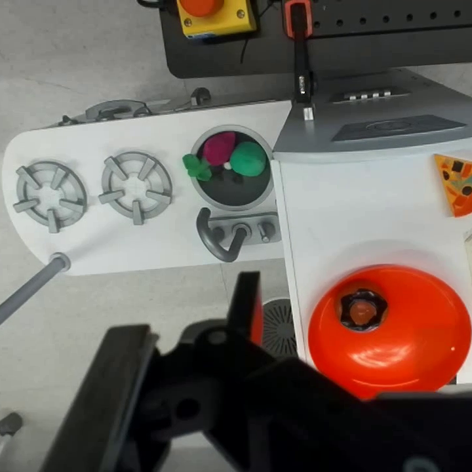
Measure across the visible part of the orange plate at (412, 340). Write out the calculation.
Physical size: about 18.3 cm
Opposite edges: (307, 339), (470, 321)
Size in pixels = sqrt((470 - 307)^2 + (339 - 321)^2) = 164 px
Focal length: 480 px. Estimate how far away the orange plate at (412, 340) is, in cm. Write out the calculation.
Distance = focal length * physical size / size in pixels = 480 * 18.3 / 164 = 53.6 cm
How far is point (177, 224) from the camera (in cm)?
94.0
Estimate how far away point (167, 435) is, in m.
0.11
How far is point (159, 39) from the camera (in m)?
1.23
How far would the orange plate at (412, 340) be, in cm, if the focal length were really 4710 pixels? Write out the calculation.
Distance = focal length * physical size / size in pixels = 4710 * 18.3 / 164 = 525.6 cm
